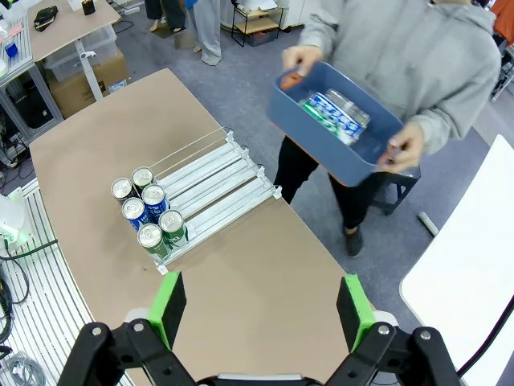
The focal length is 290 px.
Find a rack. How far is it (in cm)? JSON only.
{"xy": [214, 184], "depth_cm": 78.2}
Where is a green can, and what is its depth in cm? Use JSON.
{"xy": [172, 224], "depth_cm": 58.1}
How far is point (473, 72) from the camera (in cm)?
46.6
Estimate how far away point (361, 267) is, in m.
1.670
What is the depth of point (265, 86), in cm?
218.5
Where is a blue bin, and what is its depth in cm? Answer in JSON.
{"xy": [350, 164], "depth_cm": 61.2}
